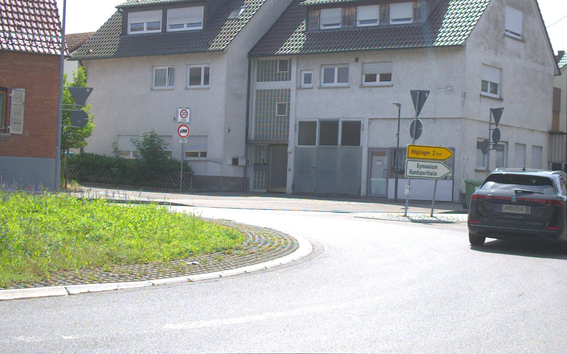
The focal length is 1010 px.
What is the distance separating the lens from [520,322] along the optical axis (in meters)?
9.62

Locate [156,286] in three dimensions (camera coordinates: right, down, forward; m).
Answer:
(-1.31, 1.18, 10.62)

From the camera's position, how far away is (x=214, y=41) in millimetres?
45314

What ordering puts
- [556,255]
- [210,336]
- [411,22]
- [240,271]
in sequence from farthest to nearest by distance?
[411,22] → [556,255] → [240,271] → [210,336]

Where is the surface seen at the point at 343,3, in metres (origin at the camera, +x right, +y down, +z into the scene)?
(2.71, -7.43, 44.63)

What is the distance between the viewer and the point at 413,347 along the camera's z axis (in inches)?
325

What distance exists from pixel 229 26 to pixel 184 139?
5.47 m

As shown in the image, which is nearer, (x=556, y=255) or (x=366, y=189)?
(x=556, y=255)

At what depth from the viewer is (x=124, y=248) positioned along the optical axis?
478 inches

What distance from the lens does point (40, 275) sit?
1077cm

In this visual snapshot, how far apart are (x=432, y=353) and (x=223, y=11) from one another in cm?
3993

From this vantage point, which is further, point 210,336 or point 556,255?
point 556,255

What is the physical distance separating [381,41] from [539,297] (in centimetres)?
3146

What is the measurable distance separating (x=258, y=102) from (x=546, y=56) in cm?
1312

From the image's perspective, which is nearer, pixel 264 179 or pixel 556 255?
pixel 556 255

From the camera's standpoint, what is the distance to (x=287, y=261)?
13050 millimetres

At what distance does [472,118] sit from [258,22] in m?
11.3

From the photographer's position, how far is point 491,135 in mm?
41413

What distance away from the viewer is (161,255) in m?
12.3

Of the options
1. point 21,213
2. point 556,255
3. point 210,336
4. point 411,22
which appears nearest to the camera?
point 210,336

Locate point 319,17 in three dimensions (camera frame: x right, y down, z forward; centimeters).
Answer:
(169, -696, 4534)

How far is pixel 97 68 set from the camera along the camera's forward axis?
163 feet

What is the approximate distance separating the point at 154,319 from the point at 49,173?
2599 centimetres
